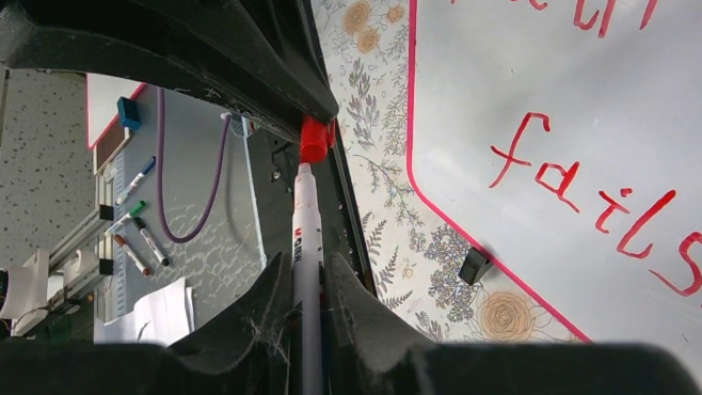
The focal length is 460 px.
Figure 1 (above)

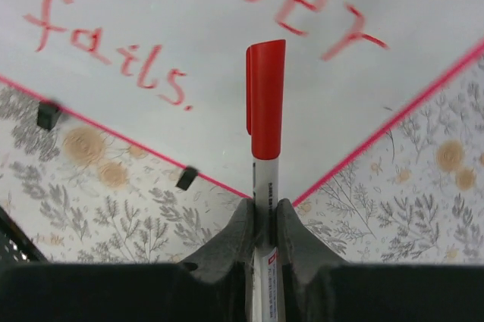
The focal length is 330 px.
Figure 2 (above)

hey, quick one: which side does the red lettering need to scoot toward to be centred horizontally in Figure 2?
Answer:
left
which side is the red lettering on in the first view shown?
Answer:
right
